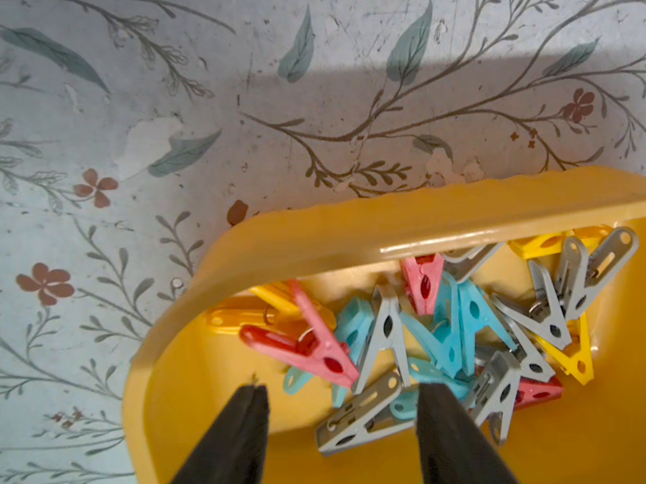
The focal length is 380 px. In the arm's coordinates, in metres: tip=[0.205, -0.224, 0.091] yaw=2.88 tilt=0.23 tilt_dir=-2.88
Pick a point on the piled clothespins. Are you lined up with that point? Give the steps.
Piled clothespins: at (446, 329)
Going straight down, the gripper lands at: (314, 236)
Error right in the picture ≈ 0.062 m
Error up in the picture ≈ -0.047 m
Picture right, in the arm's axes = (cos(yaw), sin(yaw)) = (cos(2.88), sin(2.88)) = (-0.966, 0.259)
Picture up, in the arm's axes = (-sin(yaw), cos(yaw)) = (-0.259, -0.966)
Move = error right × picture right + error up × picture up = 0.062 × (-0.966, 0.259) + (-0.047) × (-0.259, -0.966) = (-0.048, 0.061) m
New position = tip + move = (0.205, -0.224) + (-0.048, 0.061) = (0.157, -0.163) m
Length of the move = √((-0.048)² + 0.061²) = 0.078 m
Lined up (within 0.02 m)? 0.078 ≥ 0.02, so no
